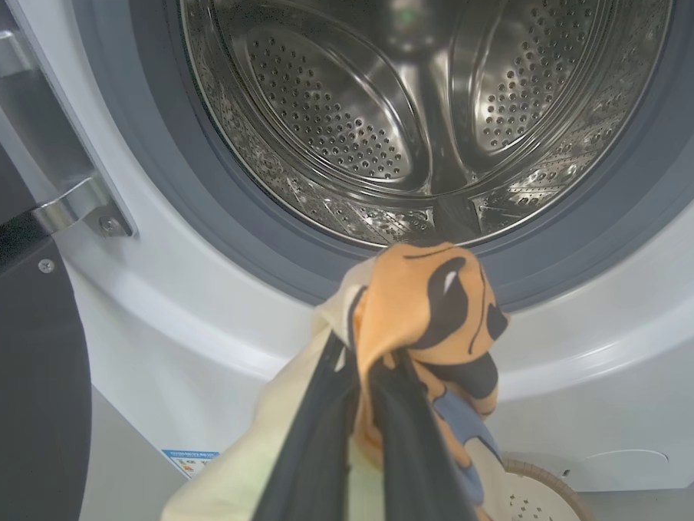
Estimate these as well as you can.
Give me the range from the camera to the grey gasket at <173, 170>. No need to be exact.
22 centimetres.
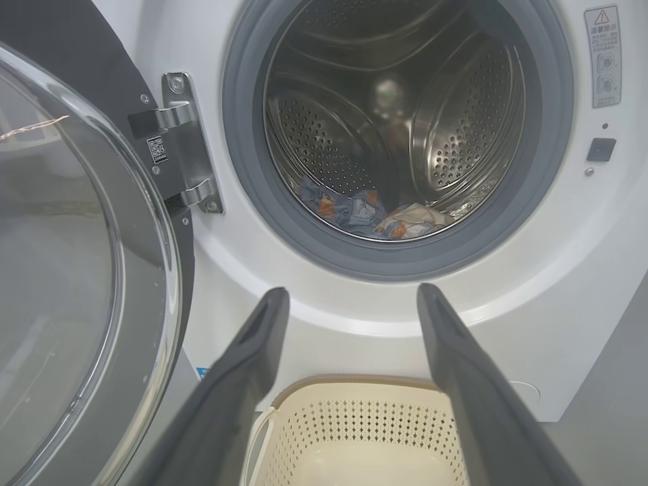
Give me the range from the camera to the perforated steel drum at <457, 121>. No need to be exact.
62 centimetres.
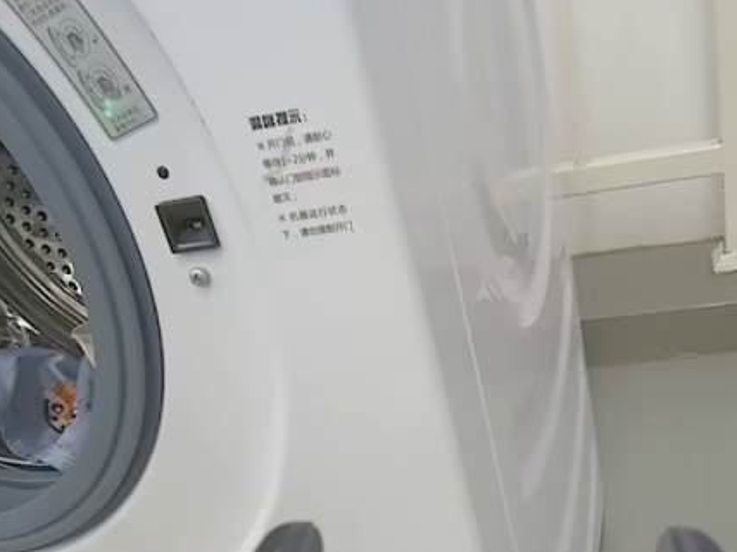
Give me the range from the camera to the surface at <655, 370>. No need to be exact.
107 centimetres.
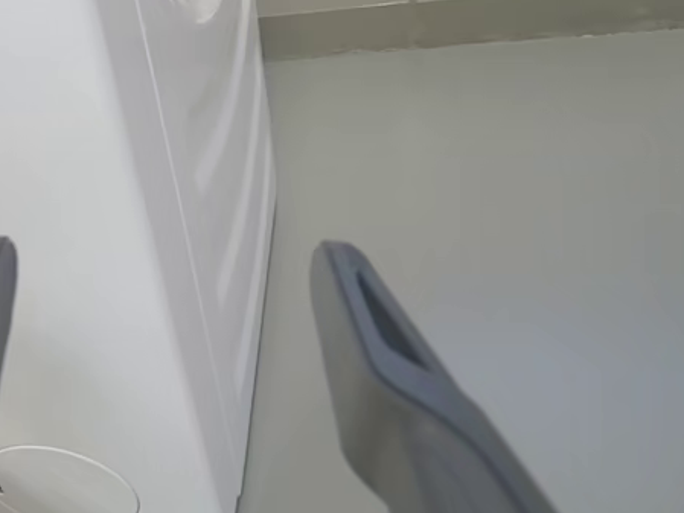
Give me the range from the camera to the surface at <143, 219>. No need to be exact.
33 centimetres.
